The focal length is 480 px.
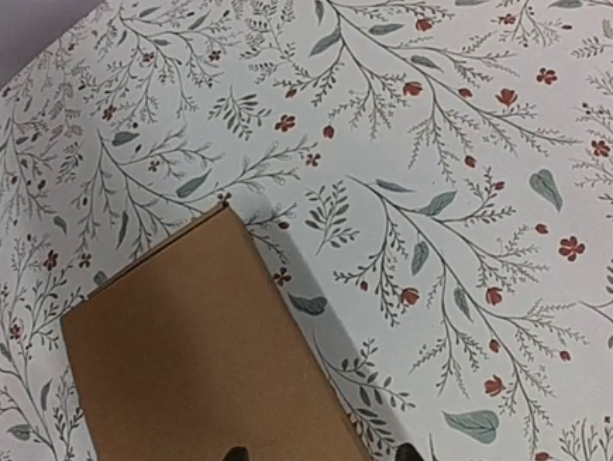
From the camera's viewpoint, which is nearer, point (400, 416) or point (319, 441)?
point (319, 441)

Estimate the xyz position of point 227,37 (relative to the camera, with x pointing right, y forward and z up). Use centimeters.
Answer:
(-8.0, 45.2, 19.3)

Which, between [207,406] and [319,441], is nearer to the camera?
[319,441]

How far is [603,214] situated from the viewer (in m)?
0.275

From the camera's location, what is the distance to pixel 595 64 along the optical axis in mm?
318

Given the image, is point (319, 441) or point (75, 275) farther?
point (75, 275)

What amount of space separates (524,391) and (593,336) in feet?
0.178

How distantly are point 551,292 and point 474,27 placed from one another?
0.763ft

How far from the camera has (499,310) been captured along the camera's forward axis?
0.275 metres

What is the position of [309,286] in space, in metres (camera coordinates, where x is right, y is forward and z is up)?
(0.002, 0.320, -0.038)

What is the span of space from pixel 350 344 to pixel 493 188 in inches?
5.55

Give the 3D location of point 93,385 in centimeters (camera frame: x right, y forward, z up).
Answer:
(-14.6, 29.8, -10.7)

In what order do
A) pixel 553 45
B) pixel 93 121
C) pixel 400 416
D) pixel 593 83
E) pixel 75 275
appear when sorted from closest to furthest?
pixel 400 416
pixel 593 83
pixel 553 45
pixel 75 275
pixel 93 121

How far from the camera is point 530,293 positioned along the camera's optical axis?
0.273 m

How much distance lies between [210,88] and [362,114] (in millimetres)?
154

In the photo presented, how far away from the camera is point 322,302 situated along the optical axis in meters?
0.313

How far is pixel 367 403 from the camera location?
0.278 m

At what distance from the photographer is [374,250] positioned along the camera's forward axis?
1.037 ft

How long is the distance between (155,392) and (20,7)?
580 millimetres

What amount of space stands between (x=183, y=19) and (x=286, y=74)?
17.7 cm

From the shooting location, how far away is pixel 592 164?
29.0 cm

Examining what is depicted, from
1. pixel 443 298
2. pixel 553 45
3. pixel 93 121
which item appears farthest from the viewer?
pixel 93 121

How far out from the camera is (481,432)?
250mm
